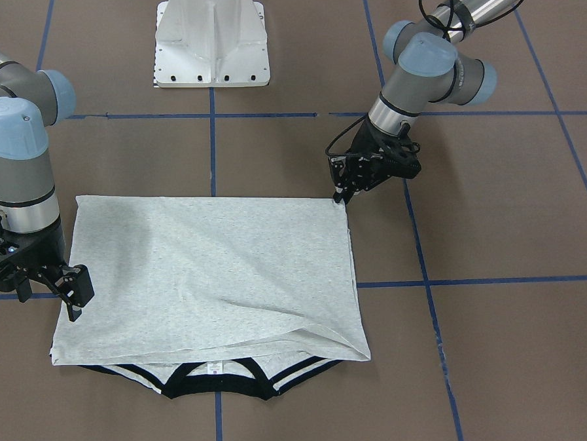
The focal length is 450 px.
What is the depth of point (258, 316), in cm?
78.5
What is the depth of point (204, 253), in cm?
85.4
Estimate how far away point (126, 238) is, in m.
0.857
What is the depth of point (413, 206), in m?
0.926
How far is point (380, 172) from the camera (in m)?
0.861
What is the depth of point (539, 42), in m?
1.138
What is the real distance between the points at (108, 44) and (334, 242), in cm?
71.0
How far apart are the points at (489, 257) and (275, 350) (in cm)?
46.3
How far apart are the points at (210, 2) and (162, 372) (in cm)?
71.3
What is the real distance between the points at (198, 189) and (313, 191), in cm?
23.7
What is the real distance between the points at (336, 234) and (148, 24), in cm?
69.7
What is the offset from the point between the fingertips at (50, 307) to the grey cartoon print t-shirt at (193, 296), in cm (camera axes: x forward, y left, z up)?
10.9, -20.8, 0.1
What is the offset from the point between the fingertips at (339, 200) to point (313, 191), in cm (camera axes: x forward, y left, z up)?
2.3, 4.8, 2.0
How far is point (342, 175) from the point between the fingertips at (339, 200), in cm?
7.0
